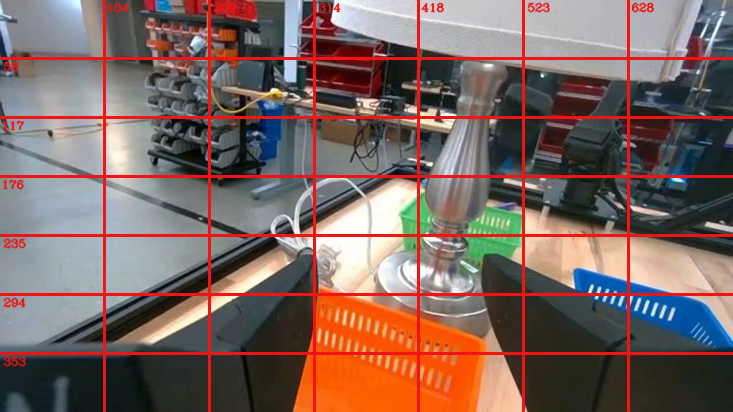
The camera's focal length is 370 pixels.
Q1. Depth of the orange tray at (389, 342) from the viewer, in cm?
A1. 29 centimeters.

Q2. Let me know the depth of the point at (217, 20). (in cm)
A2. 230 centimeters.

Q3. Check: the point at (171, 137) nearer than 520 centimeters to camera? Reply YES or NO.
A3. YES.

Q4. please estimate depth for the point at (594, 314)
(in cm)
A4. 7 centimeters.

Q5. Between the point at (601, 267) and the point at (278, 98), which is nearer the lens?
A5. The point at (601, 267).

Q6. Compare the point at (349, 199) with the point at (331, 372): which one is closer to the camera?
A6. The point at (331, 372).

